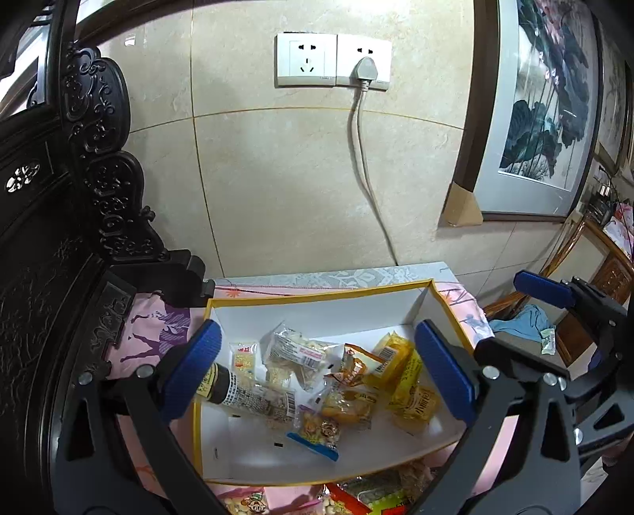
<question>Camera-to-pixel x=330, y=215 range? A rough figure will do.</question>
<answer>I'd say 44 cm.</answer>
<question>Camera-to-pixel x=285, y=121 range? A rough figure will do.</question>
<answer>Its depth is about 33 cm.</answer>
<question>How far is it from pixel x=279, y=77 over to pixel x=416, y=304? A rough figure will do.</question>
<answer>Approximately 40 cm.</answer>
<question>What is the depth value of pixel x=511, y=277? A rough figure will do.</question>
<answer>It's about 72 cm away.</answer>
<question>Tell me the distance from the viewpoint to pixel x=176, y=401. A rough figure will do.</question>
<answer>I'd say 6 cm.</answer>
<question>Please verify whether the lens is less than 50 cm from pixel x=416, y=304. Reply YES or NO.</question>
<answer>YES</answer>
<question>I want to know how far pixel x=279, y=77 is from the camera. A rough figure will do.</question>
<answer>It's 28 cm away.</answer>
